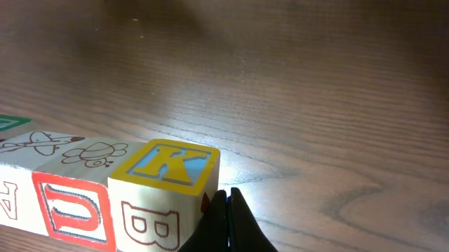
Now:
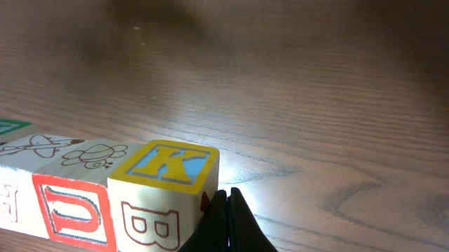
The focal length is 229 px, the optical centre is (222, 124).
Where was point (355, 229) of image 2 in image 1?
[354, 233]
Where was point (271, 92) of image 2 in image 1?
[274, 91]
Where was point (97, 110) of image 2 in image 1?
[92, 105]
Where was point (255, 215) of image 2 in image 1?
[255, 216]
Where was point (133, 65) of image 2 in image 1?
[131, 59]
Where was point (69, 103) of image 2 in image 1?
[63, 97]
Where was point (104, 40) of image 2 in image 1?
[101, 31]
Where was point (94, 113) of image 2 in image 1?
[89, 108]
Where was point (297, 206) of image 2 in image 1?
[296, 209]
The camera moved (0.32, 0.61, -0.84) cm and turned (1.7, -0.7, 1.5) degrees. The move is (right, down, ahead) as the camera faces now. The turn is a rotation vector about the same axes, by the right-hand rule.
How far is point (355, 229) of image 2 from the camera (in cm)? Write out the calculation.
Match in image 1: (354, 233)
Lens distortion: small
With the camera's turn undone = (354, 233) rotated by (-1.7, 0.7, -1.5) degrees = (363, 239)
Parallax in y = 239 - 229 = 10 px
Pixels from centre = 239 - 124 = 115 px
Depth = (focal length × move down - pixels from centre × move ahead) / parallax = (229 × 0.61 - 115 × (-0.84)) / 10 = (139.69 - (-96.6)) / 10 = 236.29 / 10 = 23.6 cm
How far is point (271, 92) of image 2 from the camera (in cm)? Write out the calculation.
Match in image 1: (274, 91)
Lens distortion: small
With the camera's turn undone = (274, 91) rotated by (-1.7, 0.7, -1.5) degrees = (276, 96)
Parallax in x = 276 - 271 = 5 px, too small to triangulate
Depth by eye ≈ 23.3 cm
